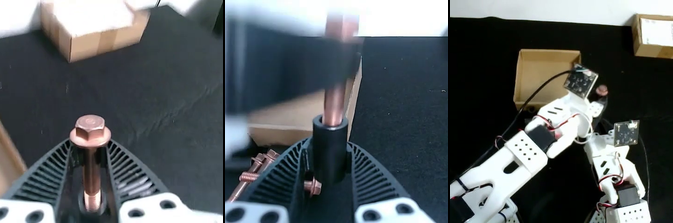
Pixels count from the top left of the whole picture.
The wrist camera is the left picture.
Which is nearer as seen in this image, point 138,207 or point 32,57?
point 138,207

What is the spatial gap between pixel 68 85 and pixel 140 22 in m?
0.224

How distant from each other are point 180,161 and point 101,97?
5.49 inches

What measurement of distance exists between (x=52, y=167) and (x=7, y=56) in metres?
0.311

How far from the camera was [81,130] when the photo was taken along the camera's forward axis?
111 millimetres

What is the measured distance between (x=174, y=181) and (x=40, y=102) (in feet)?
0.674

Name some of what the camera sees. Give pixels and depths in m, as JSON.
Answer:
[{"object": "copper bolt", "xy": [90, 167], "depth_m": 0.120}]

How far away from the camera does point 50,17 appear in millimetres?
362

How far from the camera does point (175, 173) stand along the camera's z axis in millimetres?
252

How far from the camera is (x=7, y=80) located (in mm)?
318

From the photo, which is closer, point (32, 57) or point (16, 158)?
point (16, 158)

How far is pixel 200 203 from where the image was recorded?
235mm

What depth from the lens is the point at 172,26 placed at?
441 millimetres

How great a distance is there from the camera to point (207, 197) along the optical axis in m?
0.240

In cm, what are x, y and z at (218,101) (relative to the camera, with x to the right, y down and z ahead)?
(16.6, -1.6, 32.5)

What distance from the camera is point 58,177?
9.1 centimetres

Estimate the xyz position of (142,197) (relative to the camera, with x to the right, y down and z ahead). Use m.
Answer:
(0.012, 0.033, 0.079)

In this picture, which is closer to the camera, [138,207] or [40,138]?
[138,207]
